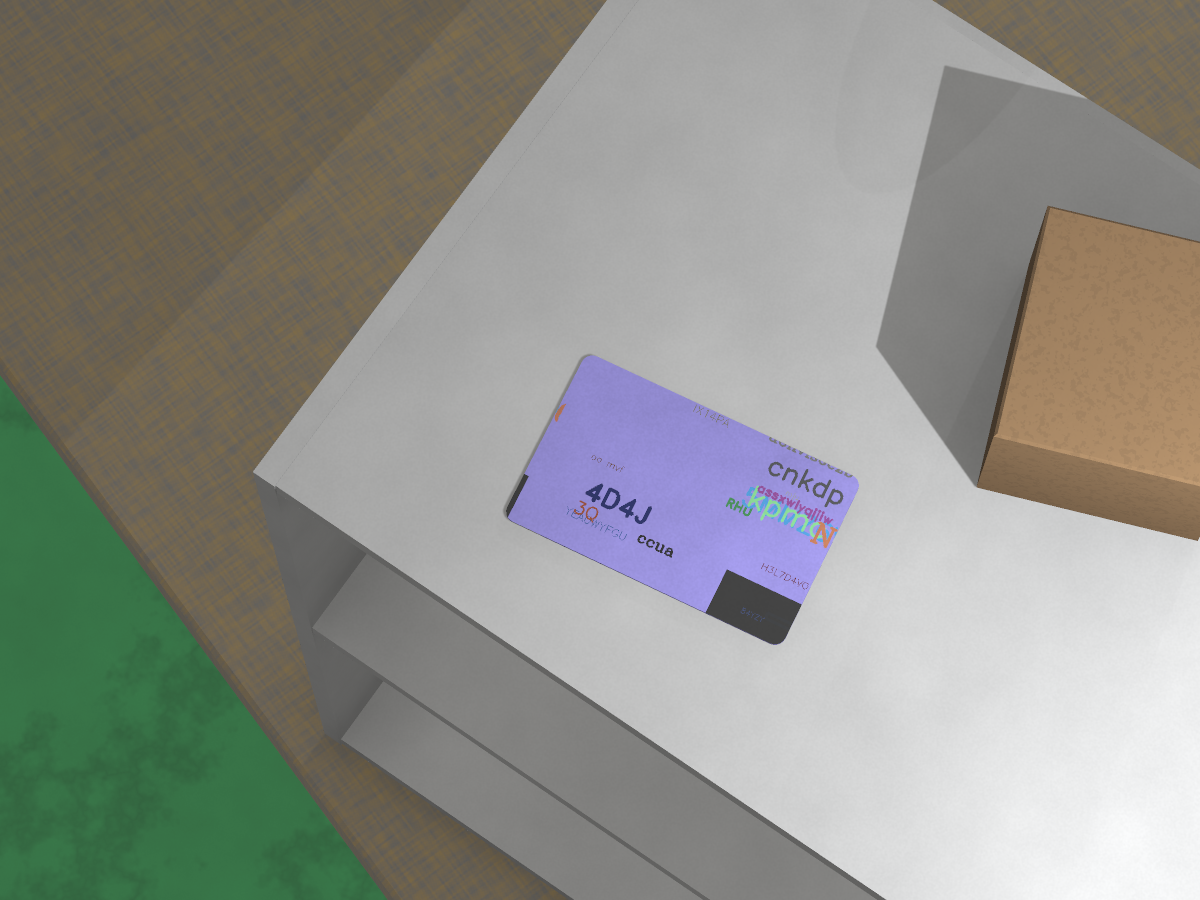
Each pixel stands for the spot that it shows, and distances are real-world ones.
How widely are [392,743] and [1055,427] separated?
42.0 centimetres

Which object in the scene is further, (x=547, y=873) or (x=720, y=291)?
(x=547, y=873)

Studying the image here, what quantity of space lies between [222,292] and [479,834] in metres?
0.228

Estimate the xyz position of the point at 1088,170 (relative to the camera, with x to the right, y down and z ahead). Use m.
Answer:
(0.140, -0.080, 1.149)

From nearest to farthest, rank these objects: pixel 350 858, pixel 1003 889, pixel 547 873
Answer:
pixel 1003 889, pixel 547 873, pixel 350 858

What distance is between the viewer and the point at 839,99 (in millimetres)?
1155

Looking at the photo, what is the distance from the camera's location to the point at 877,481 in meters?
1.122

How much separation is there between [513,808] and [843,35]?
0.374 metres

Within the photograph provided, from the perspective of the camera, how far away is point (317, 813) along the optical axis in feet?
7.284

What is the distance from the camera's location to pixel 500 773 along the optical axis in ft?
4.678

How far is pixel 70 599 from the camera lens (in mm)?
2255

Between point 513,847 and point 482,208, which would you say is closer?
point 482,208

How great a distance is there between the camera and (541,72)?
1512 mm

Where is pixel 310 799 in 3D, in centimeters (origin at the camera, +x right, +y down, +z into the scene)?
(-16.1, 19.4, 222.3)

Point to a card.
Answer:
(683,499)

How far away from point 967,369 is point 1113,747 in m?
0.115

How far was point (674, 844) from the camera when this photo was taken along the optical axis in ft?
4.119

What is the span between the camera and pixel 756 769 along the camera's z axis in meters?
1.098
